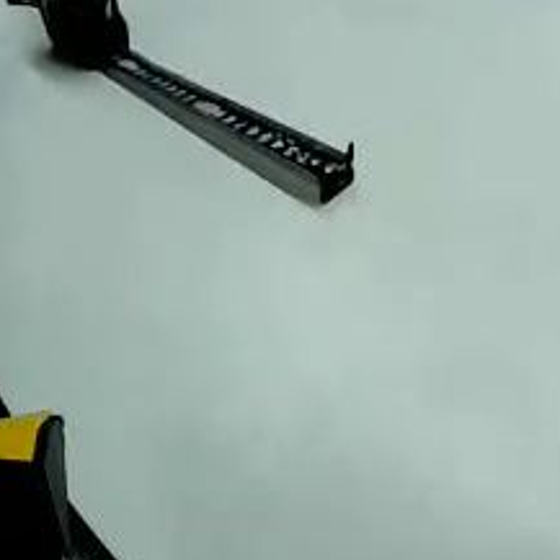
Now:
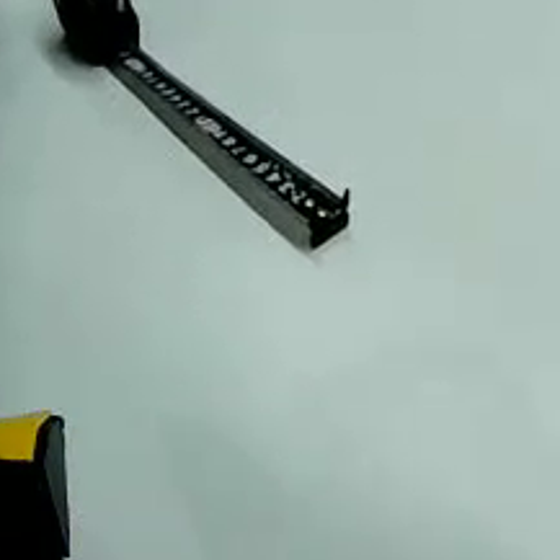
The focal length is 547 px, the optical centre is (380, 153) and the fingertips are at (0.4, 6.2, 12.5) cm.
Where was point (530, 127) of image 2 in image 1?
[512, 88]
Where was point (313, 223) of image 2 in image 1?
[321, 179]
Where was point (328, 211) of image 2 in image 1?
[335, 166]
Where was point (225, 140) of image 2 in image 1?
[226, 118]
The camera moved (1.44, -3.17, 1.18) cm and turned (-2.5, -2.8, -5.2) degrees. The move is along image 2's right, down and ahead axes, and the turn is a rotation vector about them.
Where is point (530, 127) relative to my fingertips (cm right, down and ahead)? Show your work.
In image 1: (512, 88)
Lens distortion: small
With the camera's turn undone = (512, 88) rotated by (2.5, 2.8, 5.2) degrees = (548, 76)
Disparity in y = 76 - 127 = -51 px
Pixels from centre = 76 - 153 = -77 px
Depth = (focal length * move down - pixels from centre * move ahead) / disparity = (547 * (-3.17) - (-77) * 1.18) / (-51) = (-1733.99 - (-90.86)) / (-51) = -1643.13 / (-51) = 32.2 cm
Right of the camera ~ 9.1 cm
Down from the camera ~ -1.6 cm
Offset = (right, down, depth) - fingertips = (9.1, -1.6, 32.2) - (0.4, 6.2, 12.5) = (8.7, -7.8, 19.7) cm
If I closed now, would that point be between the fingertips? no
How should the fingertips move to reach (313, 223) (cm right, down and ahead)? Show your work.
In image 1: (321, 179)
Lens distortion: small
With the camera's turn undone = (321, 179) rotated by (2.5, 2.8, 5.2) degrees = (347, 151)
Disparity in y = 151 - 223 = -72 px
Pixels from centre = 151 - 153 = -2 px
Depth = (focal length * move down - pixels from centre * move ahead) / disparity = (547 * (-3.17) - (-2) * 1.18) / (-72) = (-1733.99 - (-2.36)) / (-72) = -1731.63 / (-72) = 24.1 cm
Right of the camera = (x - centre x) * depth / focal length = (313 - 380) * 24.1 / 547 = -3.0 cm
Down from the camera = (y - centre y) * depth / focal length = (223 - 153) * 24.1 / 547 = 3.1 cm
Offset = (right, down, depth) - fingertips = (-3.0, 3.1, 24.1) - (0.4, 6.2, 12.5) = (-3.4, -3.1, 11.6) cm
If I closed now, would that point be between the fingertips? no
